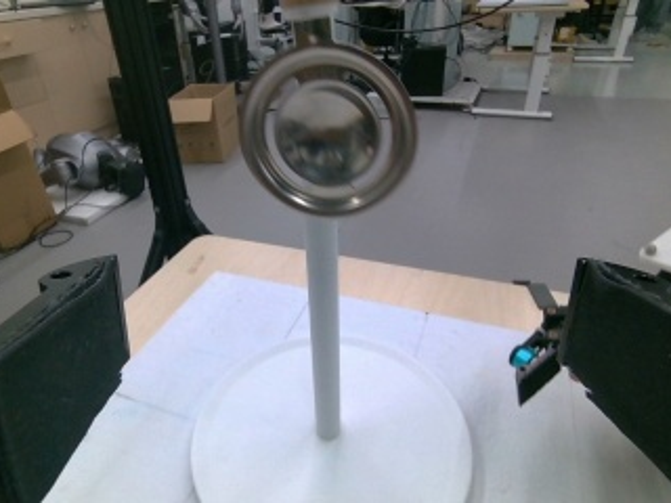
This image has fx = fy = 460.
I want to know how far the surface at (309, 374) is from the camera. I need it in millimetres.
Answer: 396 millimetres.
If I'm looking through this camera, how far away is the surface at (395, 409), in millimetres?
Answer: 364 millimetres.
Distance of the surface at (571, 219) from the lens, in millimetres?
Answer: 1916 millimetres.
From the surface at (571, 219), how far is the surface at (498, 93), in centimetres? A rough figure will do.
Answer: 200 centimetres.
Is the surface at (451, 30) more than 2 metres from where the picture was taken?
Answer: Yep.
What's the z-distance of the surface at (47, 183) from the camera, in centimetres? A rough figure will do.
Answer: 207 centimetres.
